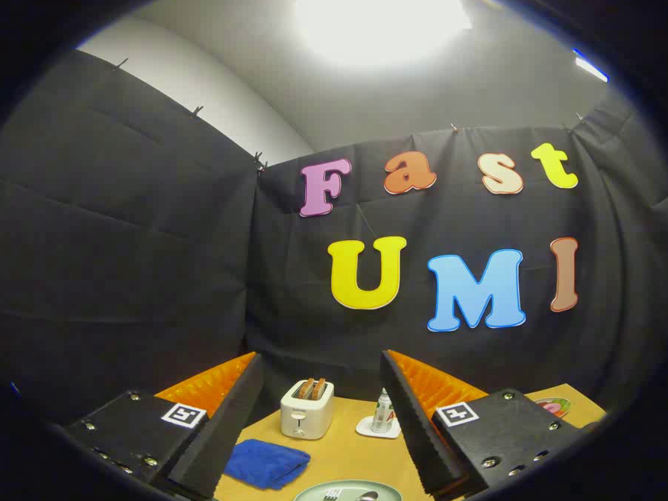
[INFO] depth to the toaster at pixel (306, 408): 46 centimeters
[INFO] the surface at (271, 364)–the toaster at pixel (306, 408) distance: 50 centimeters
[INFO] estimated 3D distance, the surface at (481, 106) to the surface at (327, 93): 125 centimeters
[INFO] Euclidean distance the surface at (461, 237) to the surface at (186, 200): 101 centimeters
